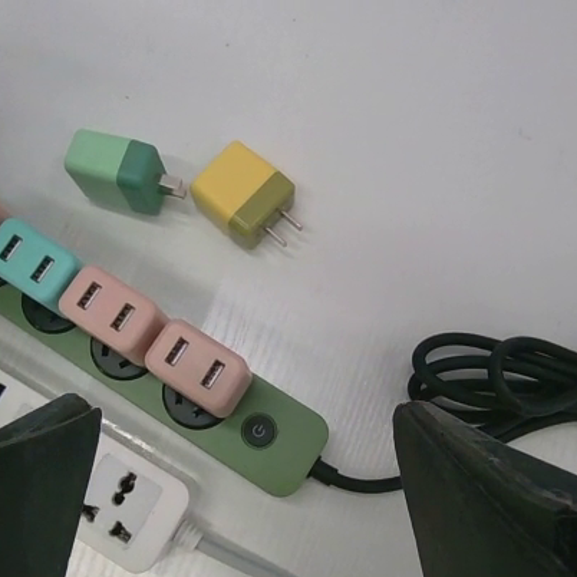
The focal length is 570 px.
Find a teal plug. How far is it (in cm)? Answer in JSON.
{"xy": [118, 171], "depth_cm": 29.0}
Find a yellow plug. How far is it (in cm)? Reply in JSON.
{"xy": [238, 193], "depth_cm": 30.2}
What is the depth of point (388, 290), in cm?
31.4
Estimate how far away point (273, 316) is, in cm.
31.4
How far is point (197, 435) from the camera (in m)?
0.275
